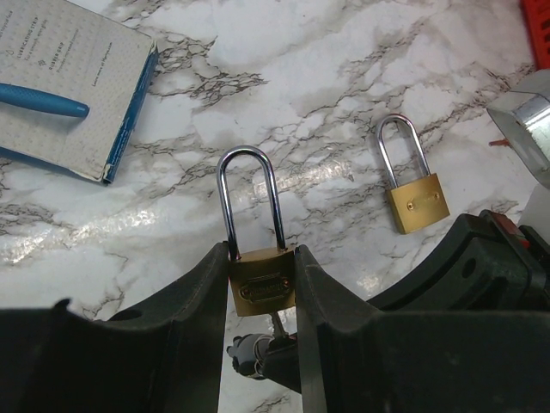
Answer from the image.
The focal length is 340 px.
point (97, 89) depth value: 0.23 m.
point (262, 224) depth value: 0.29 m.
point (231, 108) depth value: 0.29 m.
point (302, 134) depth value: 0.31 m.
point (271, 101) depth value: 0.30 m.
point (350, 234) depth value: 0.32 m.
